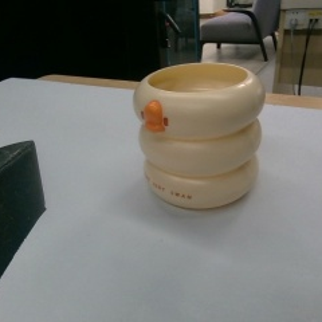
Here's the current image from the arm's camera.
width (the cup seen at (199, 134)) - 0.1 m
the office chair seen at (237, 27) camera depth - 3.2 m
